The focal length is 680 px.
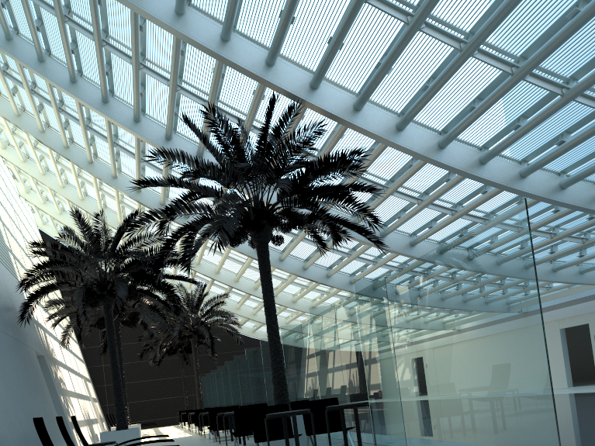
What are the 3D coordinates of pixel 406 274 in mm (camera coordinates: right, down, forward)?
(1538, 720, 9609)

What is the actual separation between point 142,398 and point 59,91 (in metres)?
24.3

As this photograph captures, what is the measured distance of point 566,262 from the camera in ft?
67.7

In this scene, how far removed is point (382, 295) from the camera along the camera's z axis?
10330 millimetres

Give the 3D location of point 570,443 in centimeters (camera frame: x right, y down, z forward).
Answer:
(356, 282, 840)

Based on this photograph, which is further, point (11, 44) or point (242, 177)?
point (11, 44)

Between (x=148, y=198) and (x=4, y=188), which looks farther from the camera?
(x=4, y=188)

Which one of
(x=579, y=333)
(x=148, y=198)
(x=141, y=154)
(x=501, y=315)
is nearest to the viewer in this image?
(x=501, y=315)

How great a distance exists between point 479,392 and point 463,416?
56 cm

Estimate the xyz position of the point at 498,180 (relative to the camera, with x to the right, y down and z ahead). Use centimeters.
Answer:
(421, -86, 1459)

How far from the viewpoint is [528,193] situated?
14710mm

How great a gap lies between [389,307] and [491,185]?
5609 millimetres

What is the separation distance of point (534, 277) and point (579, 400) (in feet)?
40.4

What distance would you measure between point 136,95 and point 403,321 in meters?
11.0

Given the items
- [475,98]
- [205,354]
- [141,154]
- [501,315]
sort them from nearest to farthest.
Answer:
[501,315] < [475,98] < [141,154] < [205,354]

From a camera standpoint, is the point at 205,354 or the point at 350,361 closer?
the point at 350,361

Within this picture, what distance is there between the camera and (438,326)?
8625 mm

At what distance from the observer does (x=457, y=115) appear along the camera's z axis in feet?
45.9

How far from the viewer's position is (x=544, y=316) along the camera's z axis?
26379mm

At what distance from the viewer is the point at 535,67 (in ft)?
37.1

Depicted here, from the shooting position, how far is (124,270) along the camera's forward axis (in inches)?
764

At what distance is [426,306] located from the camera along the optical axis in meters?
8.98

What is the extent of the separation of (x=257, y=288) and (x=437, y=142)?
1826 centimetres
